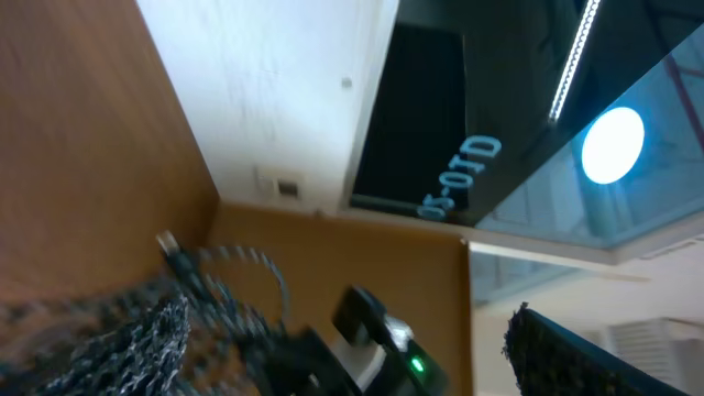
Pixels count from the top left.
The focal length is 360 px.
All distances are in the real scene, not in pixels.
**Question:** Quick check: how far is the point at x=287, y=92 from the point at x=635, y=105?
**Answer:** 25 inches

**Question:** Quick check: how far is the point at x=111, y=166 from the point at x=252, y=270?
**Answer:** 22 inches

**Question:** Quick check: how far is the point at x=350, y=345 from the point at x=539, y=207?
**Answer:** 34 inches

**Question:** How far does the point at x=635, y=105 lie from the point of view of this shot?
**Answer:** 26 inches

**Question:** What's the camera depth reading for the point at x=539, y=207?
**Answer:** 39 inches

